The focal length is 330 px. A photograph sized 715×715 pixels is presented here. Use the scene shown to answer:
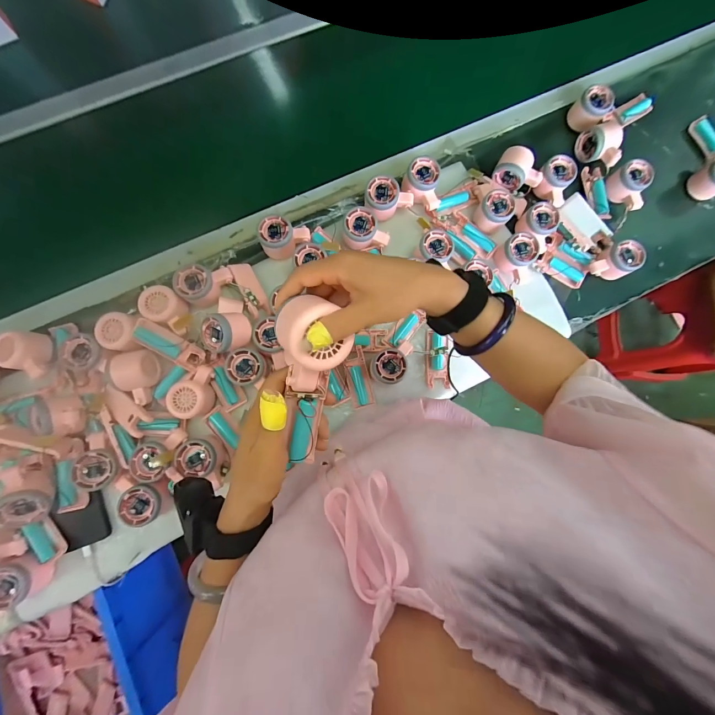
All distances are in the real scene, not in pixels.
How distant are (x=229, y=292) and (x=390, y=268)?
380mm

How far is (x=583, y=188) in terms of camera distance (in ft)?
2.034

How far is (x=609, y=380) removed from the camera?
0.288 meters

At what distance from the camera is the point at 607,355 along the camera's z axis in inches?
47.59

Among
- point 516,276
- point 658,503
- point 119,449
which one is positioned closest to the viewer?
point 658,503

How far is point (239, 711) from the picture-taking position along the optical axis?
0.184 m

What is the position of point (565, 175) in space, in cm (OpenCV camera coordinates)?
(37.5, -32.9, 58.7)

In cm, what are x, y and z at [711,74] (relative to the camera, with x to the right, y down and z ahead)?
(73.9, -59.0, 67.8)

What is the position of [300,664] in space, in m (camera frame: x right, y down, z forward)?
(-0.032, 0.174, 0.185)

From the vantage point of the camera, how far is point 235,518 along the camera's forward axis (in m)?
0.278

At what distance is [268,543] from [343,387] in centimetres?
29.9

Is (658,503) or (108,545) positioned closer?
(658,503)

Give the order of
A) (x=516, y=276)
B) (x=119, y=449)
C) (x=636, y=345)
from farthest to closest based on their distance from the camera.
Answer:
(x=636, y=345) → (x=516, y=276) → (x=119, y=449)

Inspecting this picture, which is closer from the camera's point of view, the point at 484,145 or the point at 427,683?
the point at 427,683

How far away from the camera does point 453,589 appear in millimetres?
187

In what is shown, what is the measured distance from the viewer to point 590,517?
199 mm

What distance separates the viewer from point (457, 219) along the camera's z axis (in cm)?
59.7

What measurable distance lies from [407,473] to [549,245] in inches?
22.32

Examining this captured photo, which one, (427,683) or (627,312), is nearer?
(427,683)

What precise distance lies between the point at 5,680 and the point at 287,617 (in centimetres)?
97.4

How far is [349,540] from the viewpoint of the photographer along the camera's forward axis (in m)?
0.237

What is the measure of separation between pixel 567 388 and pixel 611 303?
18.23 inches

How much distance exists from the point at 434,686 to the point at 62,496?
22.78 inches
